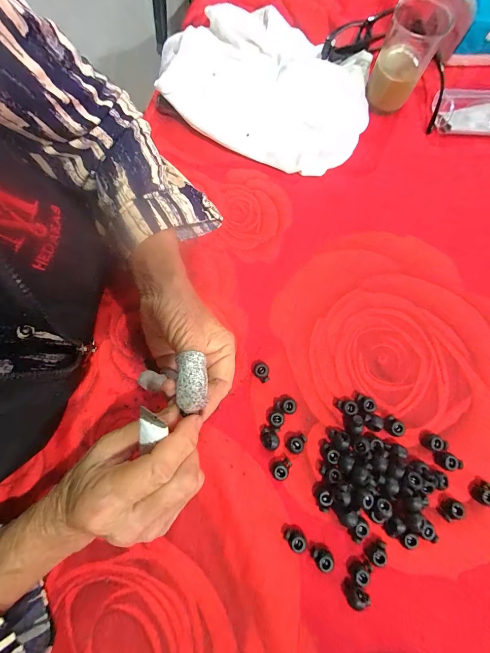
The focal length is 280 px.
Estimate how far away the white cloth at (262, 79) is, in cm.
32.3
